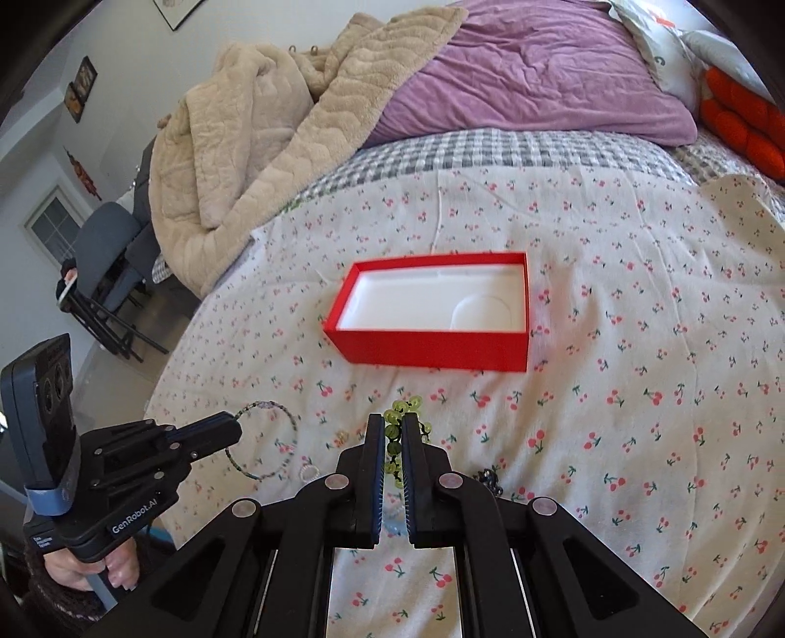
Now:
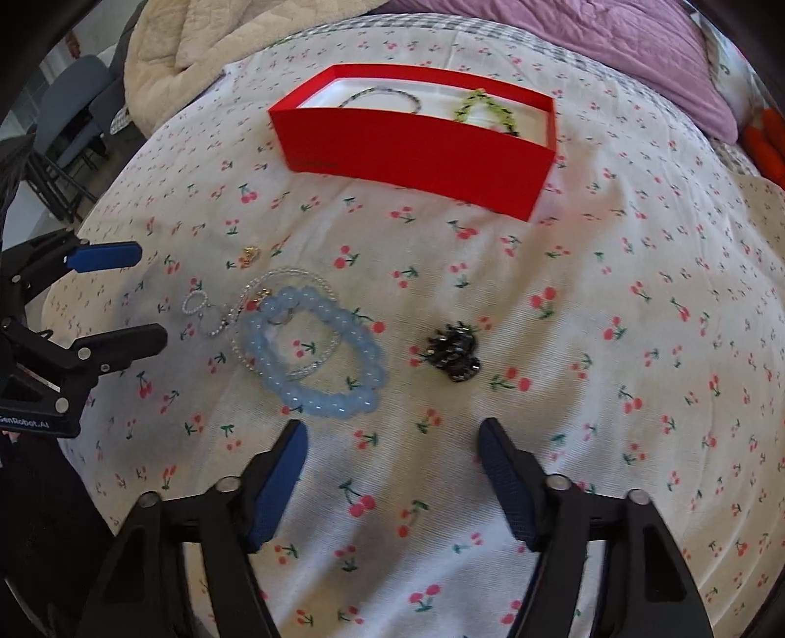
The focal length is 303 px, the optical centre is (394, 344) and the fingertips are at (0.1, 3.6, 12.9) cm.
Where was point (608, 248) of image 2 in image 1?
[586, 376]
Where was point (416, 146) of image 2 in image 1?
[436, 348]
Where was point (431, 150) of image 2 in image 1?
[447, 349]
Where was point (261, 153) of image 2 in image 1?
[322, 348]
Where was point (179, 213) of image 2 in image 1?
[272, 402]
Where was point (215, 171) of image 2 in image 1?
[289, 364]
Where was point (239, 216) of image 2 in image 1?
[324, 408]
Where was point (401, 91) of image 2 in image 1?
[414, 282]
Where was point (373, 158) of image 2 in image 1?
[409, 356]
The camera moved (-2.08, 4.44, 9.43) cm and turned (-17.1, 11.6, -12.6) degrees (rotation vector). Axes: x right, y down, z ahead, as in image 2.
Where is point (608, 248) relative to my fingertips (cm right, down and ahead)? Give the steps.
Same point in image 1: (586, 376)
Lens distortion: too large to triangulate
Estimated depth ~ 13.8 cm
Right of the camera ~ 12.6 cm
Down from the camera ~ -5.6 cm
Offset = (right, down, depth) - fingertips = (12.6, -5.6, 13.8) - (0.1, 3.6, 12.9) = (12.5, -9.2, 0.9) cm
Would closing now pinch that exact spot? no
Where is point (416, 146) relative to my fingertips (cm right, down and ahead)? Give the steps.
Same point in image 1: (436, 348)
Lens distortion: too large to triangulate
Estimated depth ~ 14.2 cm
Right of the camera ~ 1.3 cm
Down from the camera ~ -11.1 cm
Offset = (right, down, depth) - fingertips = (1.3, -11.1, 14.2) - (0.1, 3.6, 12.9) = (1.2, -14.7, 1.3) cm
Would closing now pinch that exact spot? no
